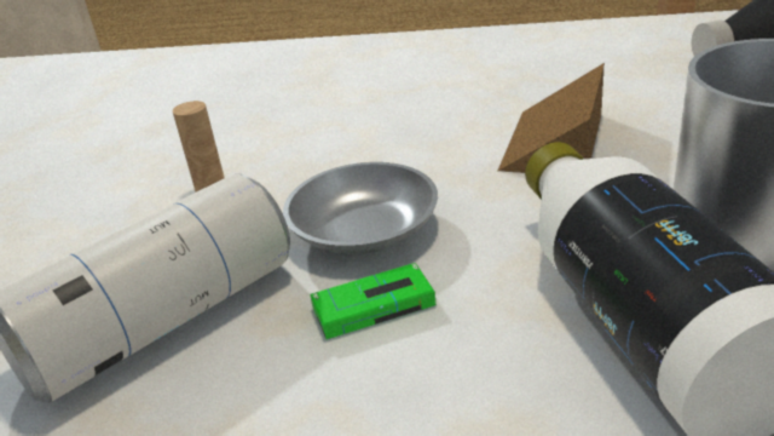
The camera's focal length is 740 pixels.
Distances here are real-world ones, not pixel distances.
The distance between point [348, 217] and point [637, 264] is 0.184 m.
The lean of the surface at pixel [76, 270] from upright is 77°.
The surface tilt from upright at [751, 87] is 0°.
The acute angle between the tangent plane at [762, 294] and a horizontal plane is 4°.
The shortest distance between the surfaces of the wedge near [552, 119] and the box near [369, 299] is 0.112 m.
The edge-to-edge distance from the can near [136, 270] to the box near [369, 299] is 0.027 m.
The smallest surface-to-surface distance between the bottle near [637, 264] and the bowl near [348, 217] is 0.047 m.
